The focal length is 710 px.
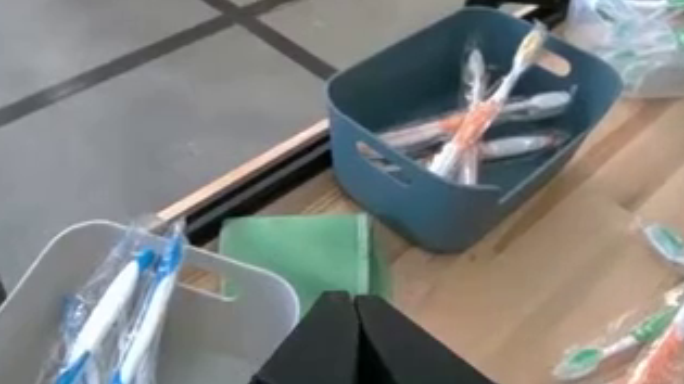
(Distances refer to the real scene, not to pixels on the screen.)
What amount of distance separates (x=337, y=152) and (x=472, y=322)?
146 millimetres

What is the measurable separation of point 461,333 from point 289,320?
5.52 inches

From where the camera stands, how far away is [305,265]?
17.73 inches

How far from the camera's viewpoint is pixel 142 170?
1748 millimetres

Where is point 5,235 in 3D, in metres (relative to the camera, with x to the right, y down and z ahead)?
(-0.767, 0.099, 1.540)

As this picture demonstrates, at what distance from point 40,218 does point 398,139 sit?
1305 millimetres

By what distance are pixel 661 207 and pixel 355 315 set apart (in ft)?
1.69

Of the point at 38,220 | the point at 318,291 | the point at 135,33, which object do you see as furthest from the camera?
the point at 135,33

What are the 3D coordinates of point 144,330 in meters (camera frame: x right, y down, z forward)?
(-0.098, 0.069, 0.338)

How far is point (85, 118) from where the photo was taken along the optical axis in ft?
6.14

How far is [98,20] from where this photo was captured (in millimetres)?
2242

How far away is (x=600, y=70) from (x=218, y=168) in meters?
1.34

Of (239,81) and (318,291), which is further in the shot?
(239,81)

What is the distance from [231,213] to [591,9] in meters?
0.41

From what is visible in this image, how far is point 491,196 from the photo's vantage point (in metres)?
0.44

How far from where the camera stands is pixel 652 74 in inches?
25.63

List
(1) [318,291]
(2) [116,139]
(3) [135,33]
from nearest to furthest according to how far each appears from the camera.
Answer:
(1) [318,291] → (2) [116,139] → (3) [135,33]

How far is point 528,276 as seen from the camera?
48.8cm

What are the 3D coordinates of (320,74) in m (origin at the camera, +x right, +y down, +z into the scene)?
(-0.070, -0.349, 2.124)

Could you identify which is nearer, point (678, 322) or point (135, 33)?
point (678, 322)

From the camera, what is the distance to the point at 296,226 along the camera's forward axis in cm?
47.3

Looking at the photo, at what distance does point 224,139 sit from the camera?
1.87 m

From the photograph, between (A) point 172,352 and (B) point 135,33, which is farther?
(B) point 135,33
